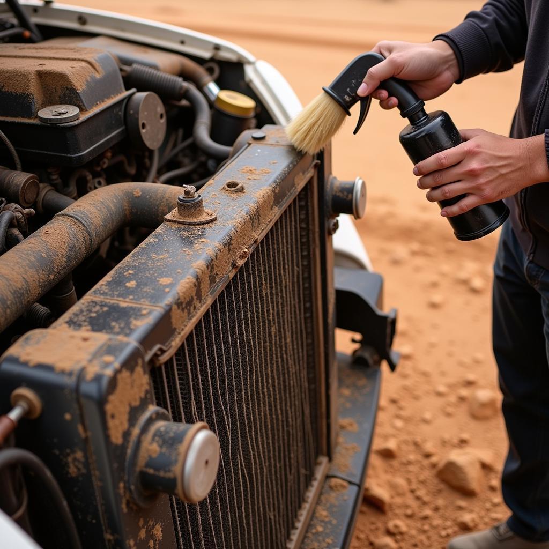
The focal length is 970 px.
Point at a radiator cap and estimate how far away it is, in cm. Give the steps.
Location: (173, 460)
Edges: (128, 479), (217, 440)
Size in the image = √((217 − 128)² + (479 − 440)²) = 97 px
Physical size ≈ 9.6 cm
Distance = focal length × physical size ÷ size in the image = 970 × 9.6 ÷ 97 = 96.0 cm
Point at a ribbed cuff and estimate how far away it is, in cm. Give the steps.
Location: (469, 48)
Edges: (459, 24), (479, 73)
Size in the image = √((479 − 459)² + (73 − 24)²) = 53 px
Physical size ≈ 8.0 cm
Distance = focal length × physical size ÷ size in the image = 970 × 8.0 ÷ 53 = 146.4 cm
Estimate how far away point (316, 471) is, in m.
1.54
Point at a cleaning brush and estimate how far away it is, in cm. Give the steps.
Location: (409, 137)
Edges: (324, 88), (508, 214)
Size in the image = √((508 − 324)² + (214 − 88)²) = 223 px
Physical size ≈ 29.6 cm
Distance = focal length × physical size ÷ size in the image = 970 × 29.6 ÷ 223 = 128.8 cm
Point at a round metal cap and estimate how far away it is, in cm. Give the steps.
Location: (201, 465)
Edges: (193, 502), (208, 429)
Size in the image = √((208 − 193)² + (502 − 429)²) = 75 px
Physical size ≈ 7.5 cm
Distance = focal length × physical size ÷ size in the image = 970 × 7.5 ÷ 75 = 97.0 cm
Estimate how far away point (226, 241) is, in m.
1.10
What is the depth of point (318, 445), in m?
1.55
